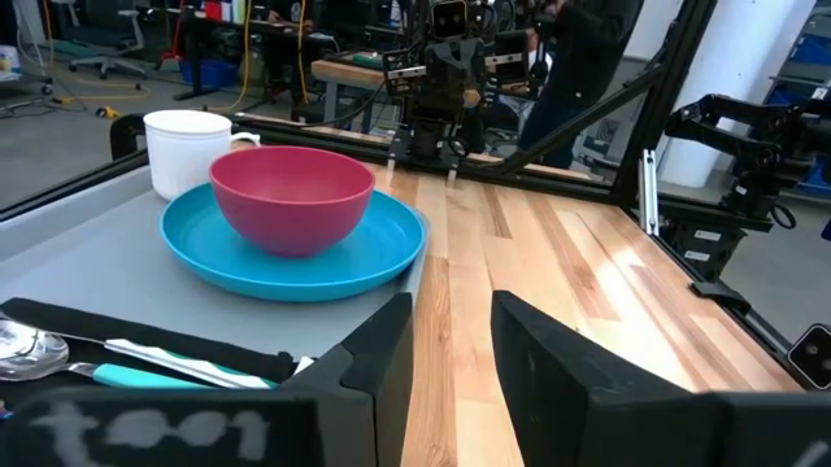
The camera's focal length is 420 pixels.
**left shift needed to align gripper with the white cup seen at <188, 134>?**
Yes.

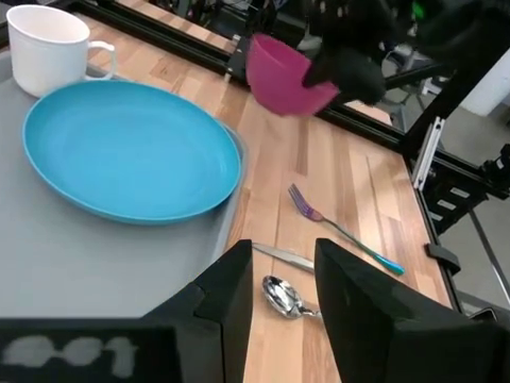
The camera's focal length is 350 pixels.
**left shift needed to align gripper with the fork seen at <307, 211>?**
No.

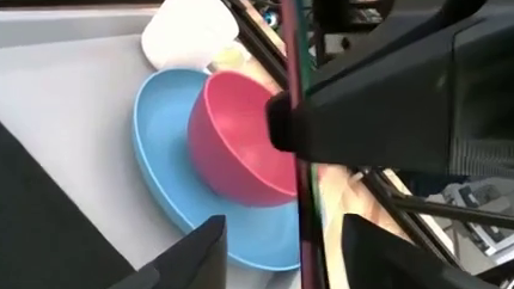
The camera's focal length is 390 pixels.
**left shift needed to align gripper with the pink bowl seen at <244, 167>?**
Yes.

